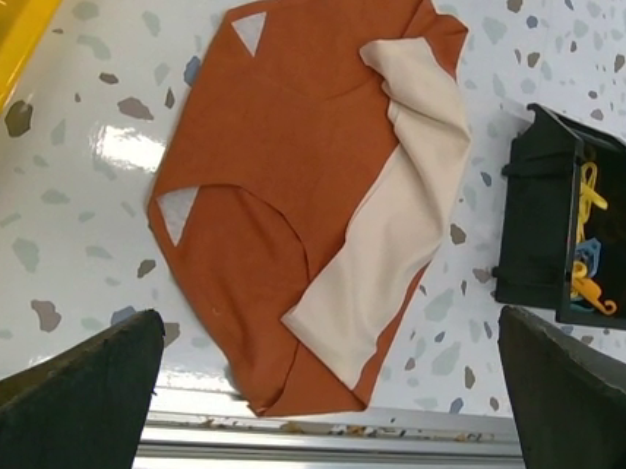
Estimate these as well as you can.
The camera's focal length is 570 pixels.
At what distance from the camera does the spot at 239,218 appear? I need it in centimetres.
37.7cm

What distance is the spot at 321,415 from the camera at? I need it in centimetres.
40.6cm

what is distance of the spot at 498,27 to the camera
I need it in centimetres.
48.7cm

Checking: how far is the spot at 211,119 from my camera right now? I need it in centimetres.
36.5cm

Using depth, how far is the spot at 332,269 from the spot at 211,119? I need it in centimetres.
12.9cm

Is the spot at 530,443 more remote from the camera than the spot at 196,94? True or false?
false

